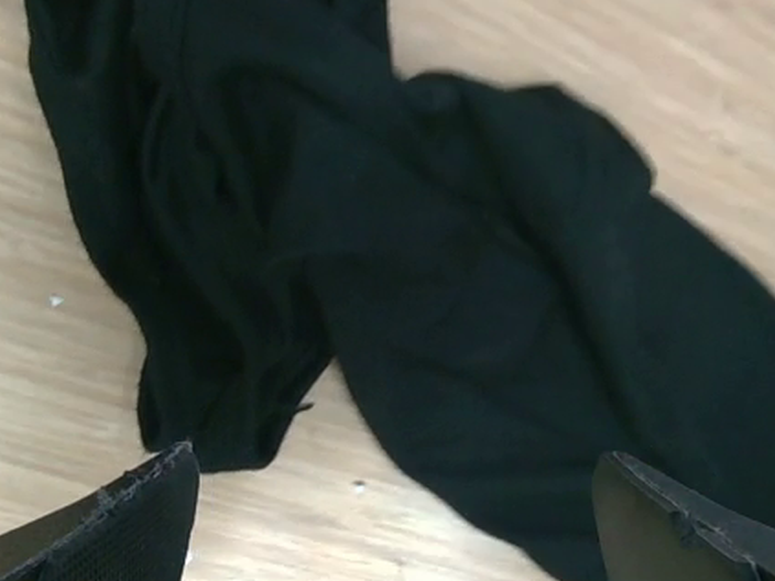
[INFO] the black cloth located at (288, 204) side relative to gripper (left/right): Left.
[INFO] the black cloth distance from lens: 215 mm.
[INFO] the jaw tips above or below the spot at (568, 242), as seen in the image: Below.
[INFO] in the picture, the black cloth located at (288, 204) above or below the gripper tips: Above.
